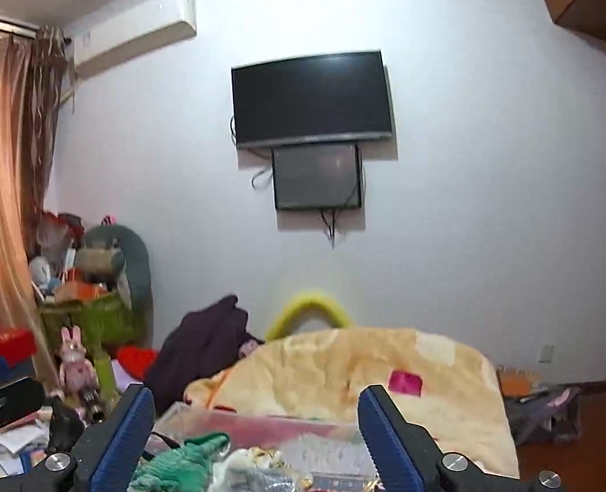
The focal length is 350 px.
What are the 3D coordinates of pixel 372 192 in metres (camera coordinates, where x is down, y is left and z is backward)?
(-0.253, -0.322, -1.612)

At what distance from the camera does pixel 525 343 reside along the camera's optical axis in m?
1.525

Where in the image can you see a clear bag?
(260, 491)

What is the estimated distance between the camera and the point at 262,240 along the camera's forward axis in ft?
5.692

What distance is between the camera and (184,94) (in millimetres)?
1728

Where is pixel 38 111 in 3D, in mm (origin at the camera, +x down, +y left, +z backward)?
(-941, 1597, -1665)

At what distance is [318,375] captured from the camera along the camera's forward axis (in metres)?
0.853

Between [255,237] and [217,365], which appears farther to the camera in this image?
[255,237]

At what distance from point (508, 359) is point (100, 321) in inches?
81.89

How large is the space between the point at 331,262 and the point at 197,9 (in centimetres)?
162.6

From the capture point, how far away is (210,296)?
71.50 inches

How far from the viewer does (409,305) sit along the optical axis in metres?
1.630

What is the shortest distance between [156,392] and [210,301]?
938 mm

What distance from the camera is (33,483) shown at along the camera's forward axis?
5.1 cm

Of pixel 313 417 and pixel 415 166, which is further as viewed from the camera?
pixel 415 166

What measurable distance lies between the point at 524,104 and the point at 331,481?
1.814m

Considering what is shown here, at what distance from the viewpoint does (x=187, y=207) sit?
70.47 inches

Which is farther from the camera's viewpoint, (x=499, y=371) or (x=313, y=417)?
(x=499, y=371)
